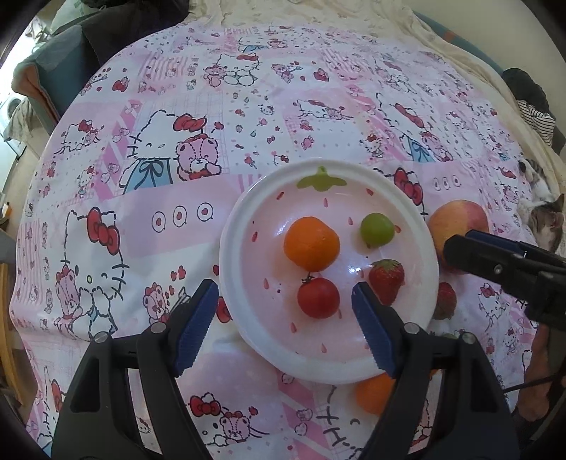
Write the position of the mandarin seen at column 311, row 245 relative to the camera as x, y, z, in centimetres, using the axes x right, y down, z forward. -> [1.9, 1.3, 15.5]
